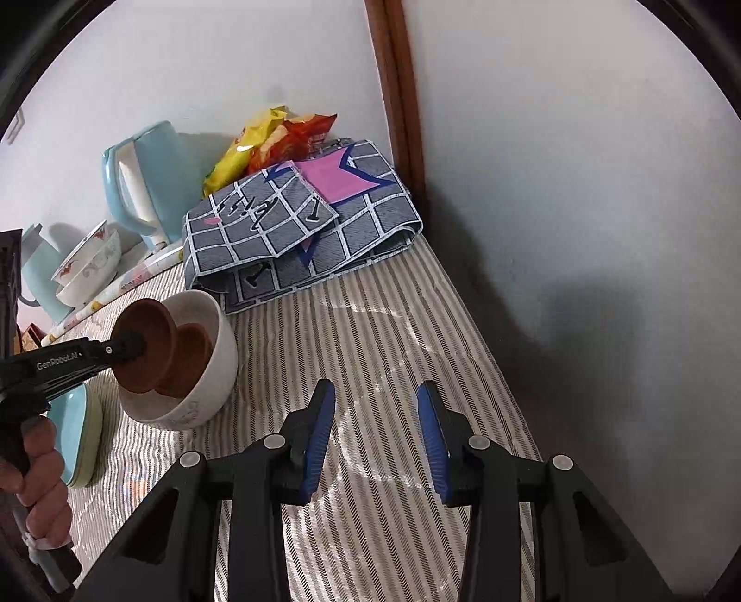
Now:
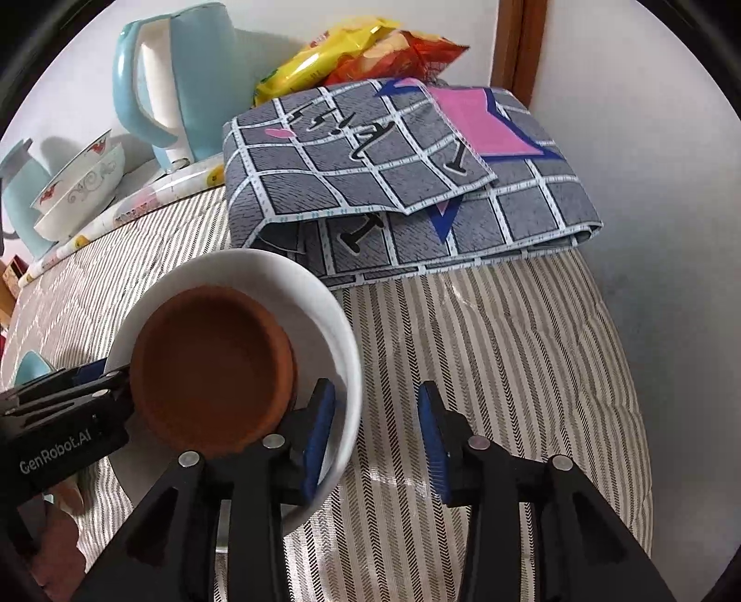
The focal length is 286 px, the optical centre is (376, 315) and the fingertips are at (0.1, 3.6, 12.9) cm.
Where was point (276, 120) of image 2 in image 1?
[211, 211]
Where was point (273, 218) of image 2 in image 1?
[198, 274]
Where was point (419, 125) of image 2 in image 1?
[292, 195]
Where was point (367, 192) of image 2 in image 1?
[253, 250]
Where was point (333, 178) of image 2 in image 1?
[237, 246]
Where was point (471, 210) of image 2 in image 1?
[325, 243]
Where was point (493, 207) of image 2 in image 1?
[339, 236]
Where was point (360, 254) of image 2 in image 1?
[257, 287]
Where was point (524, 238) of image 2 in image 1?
[357, 251]
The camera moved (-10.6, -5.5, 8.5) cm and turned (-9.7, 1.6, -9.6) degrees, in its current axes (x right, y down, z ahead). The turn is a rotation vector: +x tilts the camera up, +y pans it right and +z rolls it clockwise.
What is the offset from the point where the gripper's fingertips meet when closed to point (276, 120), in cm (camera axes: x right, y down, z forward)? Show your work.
Same point in image 1: (211, 211)
Lens distortion: too large to triangulate
Estimated depth ≈ 17.8 cm
Right of the camera ≈ -8.0 cm
Down from the camera ≈ -15.5 cm
From the fingertips = (right, down, depth) - fingertips = (-8.0, -15.5, 17.8) - (0.1, 3.6, 12.9) = (-8.1, -19.1, 4.9) cm
Would closing now pinch that exact spot? no
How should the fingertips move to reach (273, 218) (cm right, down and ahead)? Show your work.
Same point in image 1: (198, 274)
Lens distortion: too large to triangulate
Estimated depth ≈ 11.6 cm
Right of the camera ≈ -4.6 cm
Down from the camera ≈ -4.3 cm
From the fingertips = (right, down, depth) - fingertips = (-4.6, -4.3, 11.6) - (0.1, 3.6, 12.9) = (-4.7, -7.9, -1.3) cm
Would closing now pinch that exact spot? no
